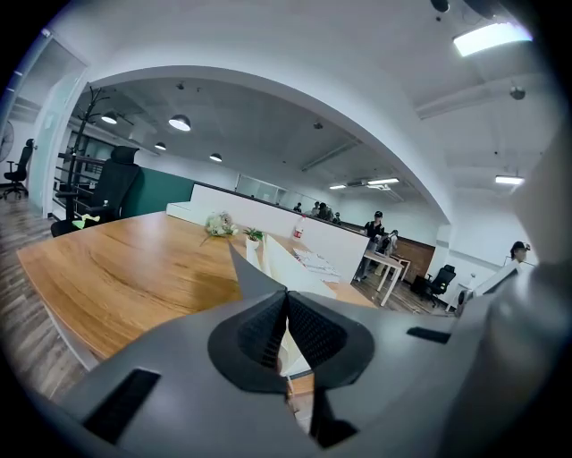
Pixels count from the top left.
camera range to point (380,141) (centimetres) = 126.3
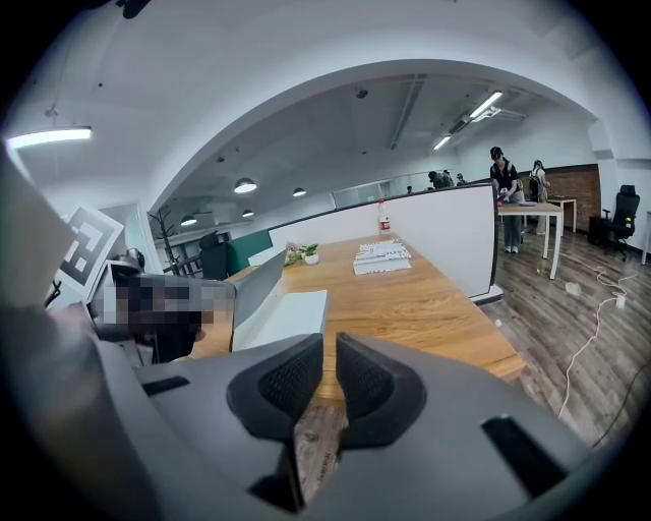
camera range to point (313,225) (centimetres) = 111.4
